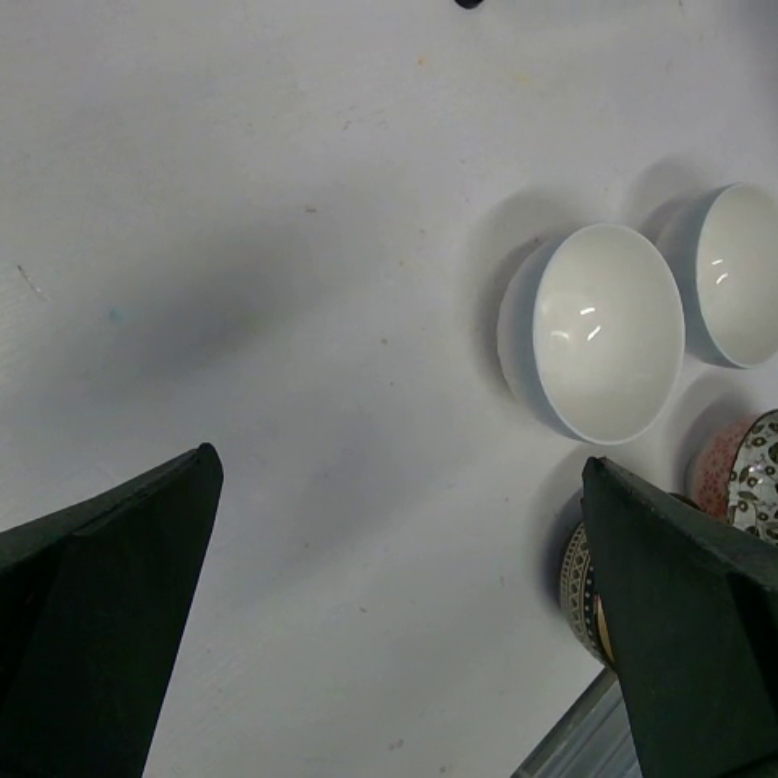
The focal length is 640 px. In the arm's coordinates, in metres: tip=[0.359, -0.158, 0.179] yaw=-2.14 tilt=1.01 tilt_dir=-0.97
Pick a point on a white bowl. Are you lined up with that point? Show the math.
White bowl: pixel (590, 316)
Spot straight below the gripper: (221, 431)
Error right in the image ≈ 0.216 m
Error up in the image ≈ 0.067 m
Image right, in the arm's axes = (cos(yaw), sin(yaw)) = (cos(-2.14), sin(-2.14)) = (-0.539, -0.842)
Image up, in the arm's axes = (-sin(yaw), cos(yaw)) = (0.842, -0.539)
Move = error right × image right + error up × image up = 0.216 × (-0.539, -0.842) + 0.067 × (0.842, -0.539) = (-0.060, -0.218) m
Goal = tip + move = (0.359, -0.158) + (-0.060, -0.218) = (0.299, -0.376) m
Length of the move = √((-0.060)² + (-0.218)²) = 0.226 m
Lined up (within 0.02 m)? 0.226 ≥ 0.02, so no
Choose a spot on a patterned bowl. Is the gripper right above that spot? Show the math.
Patterned bowl: pixel (756, 470)
Spot straight below the gripper: (221, 431)
Error right in the image ≈ 0.409 m
Error up in the image ≈ -0.038 m
Image right, in the arm's axes = (cos(yaw), sin(yaw)) = (cos(-2.14), sin(-2.14)) = (-0.539, -0.842)
Image up, in the arm's axes = (-sin(yaw), cos(yaw)) = (0.842, -0.539)
Move = error right × image right + error up × image up = 0.409 × (-0.539, -0.842) + (-0.038) × (0.842, -0.539) = (-0.252, -0.324) m
Goal = tip + move = (0.359, -0.158) + (-0.252, -0.324) = (0.107, -0.482) m
Length of the move = √((-0.252)² + (-0.324)²) = 0.410 m
Lined up (within 0.02 m)? 0.410 ≥ 0.02, so no
